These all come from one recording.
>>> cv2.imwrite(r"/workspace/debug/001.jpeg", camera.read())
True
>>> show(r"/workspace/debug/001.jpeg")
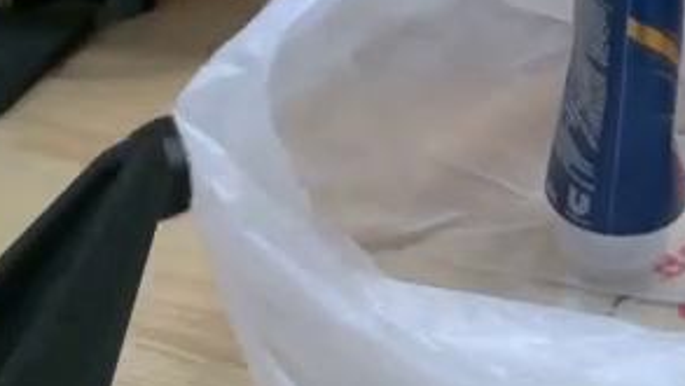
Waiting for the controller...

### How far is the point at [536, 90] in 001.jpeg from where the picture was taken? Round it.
14 inches

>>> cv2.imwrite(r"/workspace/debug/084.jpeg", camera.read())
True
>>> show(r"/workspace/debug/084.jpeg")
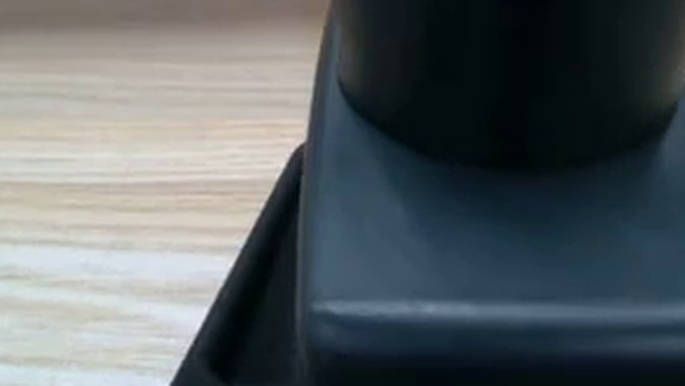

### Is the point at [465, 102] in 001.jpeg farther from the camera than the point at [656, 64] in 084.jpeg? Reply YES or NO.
YES

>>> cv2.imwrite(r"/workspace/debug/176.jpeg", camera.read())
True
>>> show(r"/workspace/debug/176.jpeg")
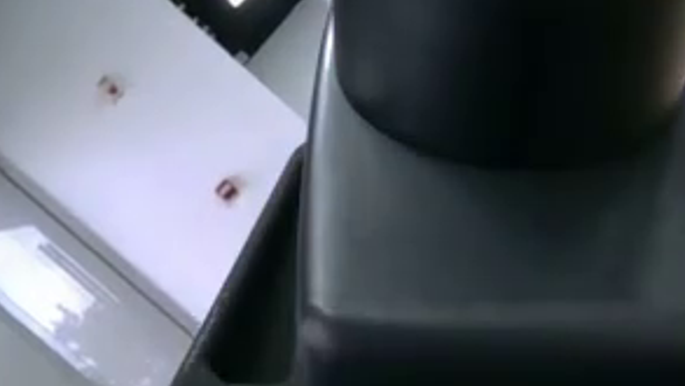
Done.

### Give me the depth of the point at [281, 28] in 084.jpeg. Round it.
12 inches

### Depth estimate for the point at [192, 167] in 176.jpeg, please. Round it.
142 inches

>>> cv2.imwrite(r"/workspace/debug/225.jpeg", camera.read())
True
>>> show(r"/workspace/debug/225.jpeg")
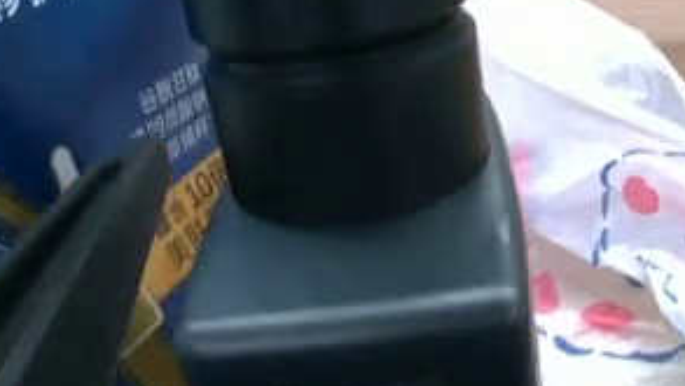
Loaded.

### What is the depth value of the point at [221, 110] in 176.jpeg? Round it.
141 inches

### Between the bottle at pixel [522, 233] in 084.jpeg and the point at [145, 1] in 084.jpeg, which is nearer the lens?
the bottle at pixel [522, 233] in 084.jpeg

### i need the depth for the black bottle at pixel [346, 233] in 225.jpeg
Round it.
3 inches

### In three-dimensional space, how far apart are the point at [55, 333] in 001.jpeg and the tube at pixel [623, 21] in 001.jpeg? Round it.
8 inches

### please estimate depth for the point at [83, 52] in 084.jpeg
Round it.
12 inches

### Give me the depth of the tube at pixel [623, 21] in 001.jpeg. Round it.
9 inches

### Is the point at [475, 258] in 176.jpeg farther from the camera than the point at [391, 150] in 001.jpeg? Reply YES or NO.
NO

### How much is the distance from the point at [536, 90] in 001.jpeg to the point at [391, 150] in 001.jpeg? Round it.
3 inches

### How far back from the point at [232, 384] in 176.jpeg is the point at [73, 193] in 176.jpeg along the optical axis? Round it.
140 inches

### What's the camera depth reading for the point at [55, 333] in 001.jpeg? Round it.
4 inches

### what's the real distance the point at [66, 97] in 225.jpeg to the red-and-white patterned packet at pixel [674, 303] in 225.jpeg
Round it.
5 inches

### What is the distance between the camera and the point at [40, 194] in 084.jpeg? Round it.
10 inches

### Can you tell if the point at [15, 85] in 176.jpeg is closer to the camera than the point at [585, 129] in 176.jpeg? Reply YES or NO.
NO

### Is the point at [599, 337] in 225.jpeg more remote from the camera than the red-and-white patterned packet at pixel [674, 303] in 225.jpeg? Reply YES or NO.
YES

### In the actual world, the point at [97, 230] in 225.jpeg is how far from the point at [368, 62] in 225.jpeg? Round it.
2 inches

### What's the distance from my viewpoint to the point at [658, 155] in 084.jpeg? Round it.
3 inches

